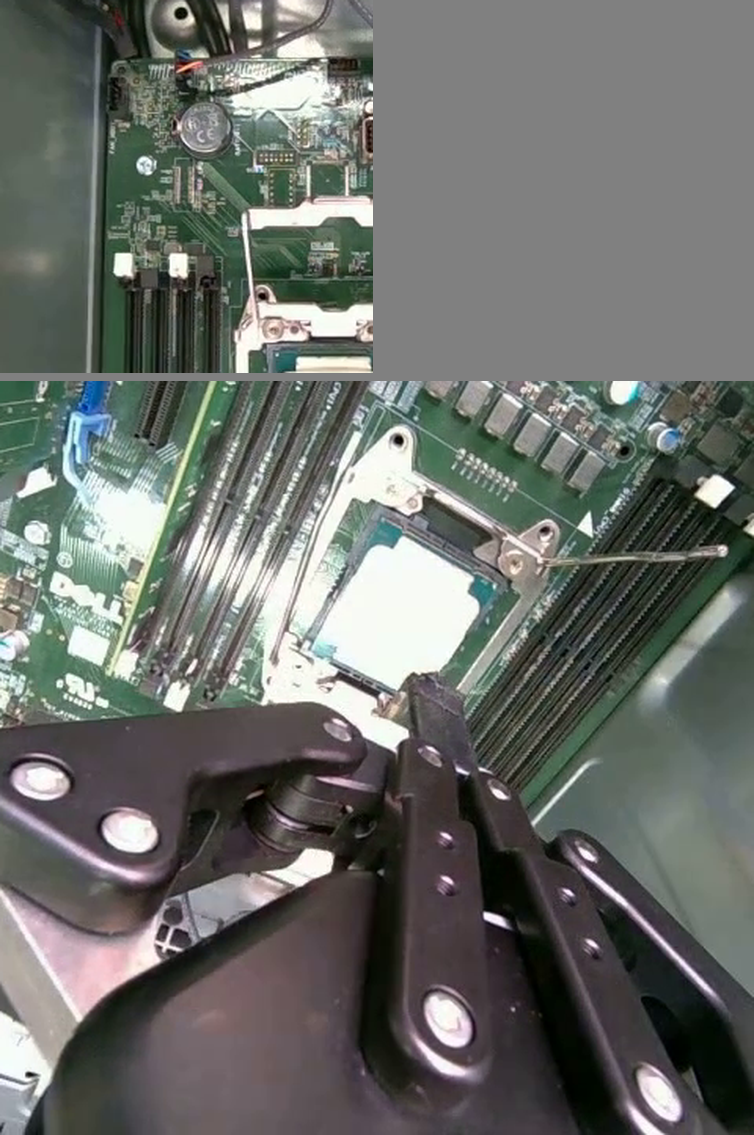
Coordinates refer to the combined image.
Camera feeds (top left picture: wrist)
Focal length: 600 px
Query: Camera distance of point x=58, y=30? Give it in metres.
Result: roughly 0.216 m
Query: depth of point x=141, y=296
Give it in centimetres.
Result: roughly 23.8 cm
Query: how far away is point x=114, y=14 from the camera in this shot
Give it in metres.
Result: roughly 0.230 m
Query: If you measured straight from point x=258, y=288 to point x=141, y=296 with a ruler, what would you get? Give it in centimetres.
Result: roughly 4.5 cm
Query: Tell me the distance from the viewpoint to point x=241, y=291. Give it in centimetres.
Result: roughly 23.5 cm
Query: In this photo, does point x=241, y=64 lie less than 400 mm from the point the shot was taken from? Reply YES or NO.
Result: YES
